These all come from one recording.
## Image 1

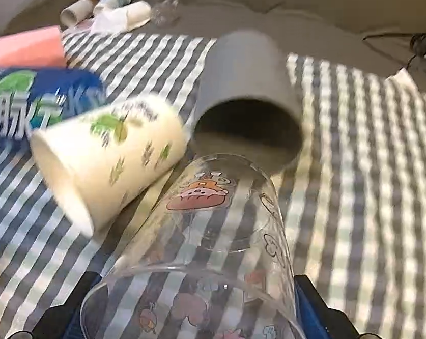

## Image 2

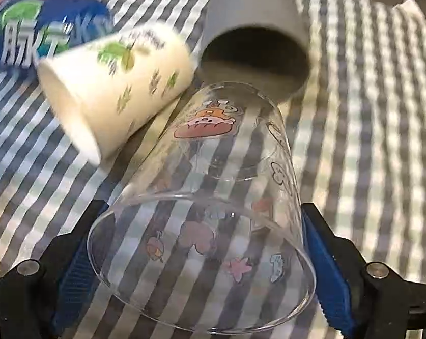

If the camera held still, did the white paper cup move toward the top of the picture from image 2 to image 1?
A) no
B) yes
A)
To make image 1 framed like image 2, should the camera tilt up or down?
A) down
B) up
A)
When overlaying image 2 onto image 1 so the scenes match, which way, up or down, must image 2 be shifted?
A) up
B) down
B)
